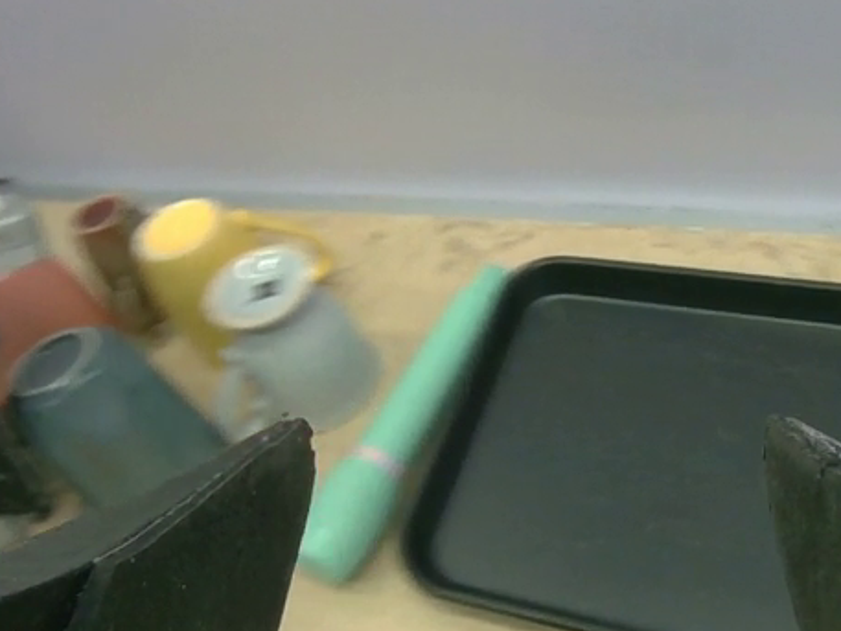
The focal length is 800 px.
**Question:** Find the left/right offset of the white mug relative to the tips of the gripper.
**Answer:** 14.0 centimeters left

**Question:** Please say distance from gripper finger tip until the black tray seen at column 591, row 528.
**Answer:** ~29.9 centimeters

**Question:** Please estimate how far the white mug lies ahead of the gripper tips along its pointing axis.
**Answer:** ~23.5 centimeters

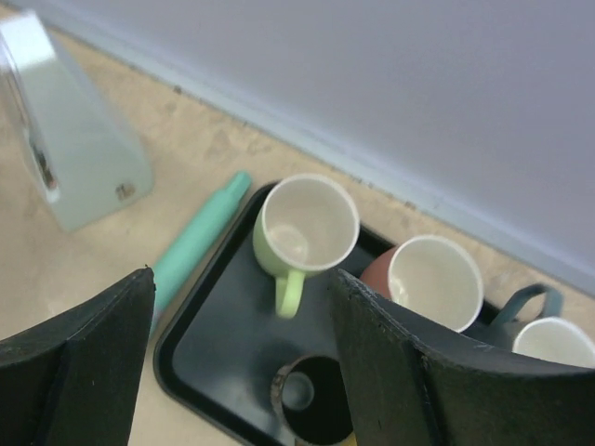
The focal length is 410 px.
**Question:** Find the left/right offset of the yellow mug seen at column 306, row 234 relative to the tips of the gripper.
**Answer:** 6.7 centimeters right

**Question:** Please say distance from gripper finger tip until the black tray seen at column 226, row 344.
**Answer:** ~25.7 centimeters

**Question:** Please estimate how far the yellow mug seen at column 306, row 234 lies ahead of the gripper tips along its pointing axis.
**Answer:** ~19.8 centimeters

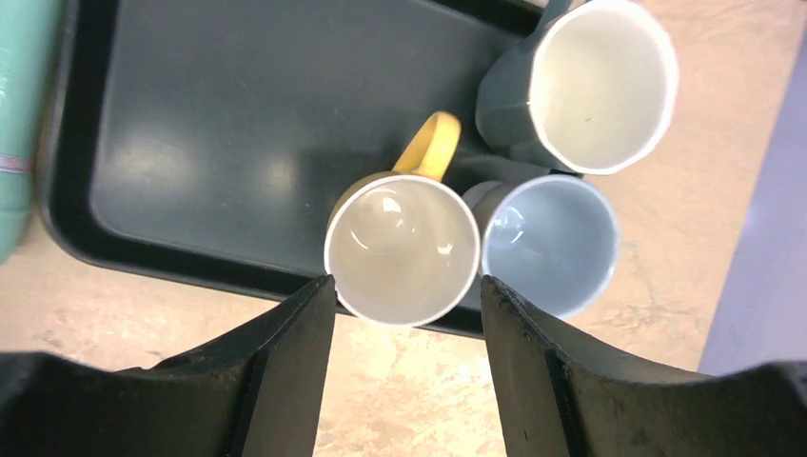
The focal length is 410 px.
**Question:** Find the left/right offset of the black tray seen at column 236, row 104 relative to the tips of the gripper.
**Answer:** 11.5 centimeters left

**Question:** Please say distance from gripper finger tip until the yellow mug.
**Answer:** ~15.9 centimeters

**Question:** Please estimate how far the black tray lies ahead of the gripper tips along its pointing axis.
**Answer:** ~17.0 centimeters

